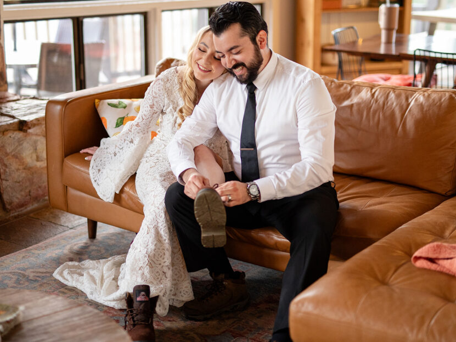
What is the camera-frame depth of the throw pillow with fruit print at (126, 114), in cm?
283.6
